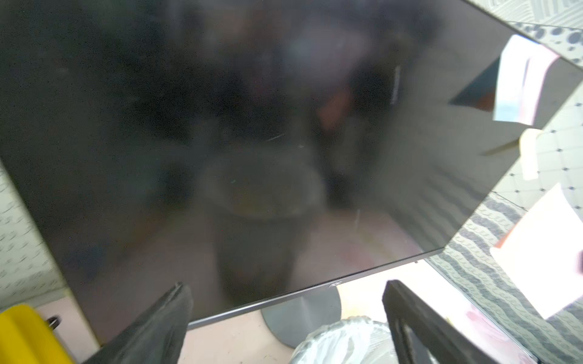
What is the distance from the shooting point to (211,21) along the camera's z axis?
110 millimetres

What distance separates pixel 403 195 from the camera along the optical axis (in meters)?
0.278

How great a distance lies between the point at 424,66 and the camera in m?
0.177

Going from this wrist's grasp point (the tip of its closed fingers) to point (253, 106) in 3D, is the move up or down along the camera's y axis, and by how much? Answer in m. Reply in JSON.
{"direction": "up", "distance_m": 0.096}

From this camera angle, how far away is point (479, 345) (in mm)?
489

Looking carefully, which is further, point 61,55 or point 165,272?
point 165,272

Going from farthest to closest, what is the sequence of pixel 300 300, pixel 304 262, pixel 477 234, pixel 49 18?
pixel 477 234 > pixel 300 300 > pixel 304 262 > pixel 49 18

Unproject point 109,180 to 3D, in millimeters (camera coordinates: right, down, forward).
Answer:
(-116, 2, 133)

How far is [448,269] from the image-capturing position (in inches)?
26.76

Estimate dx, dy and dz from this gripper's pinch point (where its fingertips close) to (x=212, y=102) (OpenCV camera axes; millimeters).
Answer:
(-48, -95, 36)

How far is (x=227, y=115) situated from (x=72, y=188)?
105mm

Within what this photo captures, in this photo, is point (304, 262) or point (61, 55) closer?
point (61, 55)

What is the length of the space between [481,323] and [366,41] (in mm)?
747

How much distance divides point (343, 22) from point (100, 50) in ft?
0.455

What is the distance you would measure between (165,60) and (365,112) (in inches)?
5.98

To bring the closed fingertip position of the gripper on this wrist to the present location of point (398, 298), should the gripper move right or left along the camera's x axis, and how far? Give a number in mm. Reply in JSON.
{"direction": "right", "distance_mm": 46}

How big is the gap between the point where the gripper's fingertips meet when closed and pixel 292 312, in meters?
0.432

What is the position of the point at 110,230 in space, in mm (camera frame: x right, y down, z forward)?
(-131, 37, 151)

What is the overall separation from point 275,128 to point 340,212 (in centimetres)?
13.6

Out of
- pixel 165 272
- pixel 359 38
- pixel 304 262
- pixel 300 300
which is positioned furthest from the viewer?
pixel 300 300

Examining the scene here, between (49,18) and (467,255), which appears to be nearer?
(49,18)

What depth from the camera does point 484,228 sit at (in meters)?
0.580

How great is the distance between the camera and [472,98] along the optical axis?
0.224 m

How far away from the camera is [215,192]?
0.167 meters

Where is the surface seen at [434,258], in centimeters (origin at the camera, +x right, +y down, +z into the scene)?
(50.8, 26.3, 70.6)

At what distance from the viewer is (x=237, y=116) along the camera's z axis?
0.142 meters

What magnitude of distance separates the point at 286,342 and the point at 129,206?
413mm
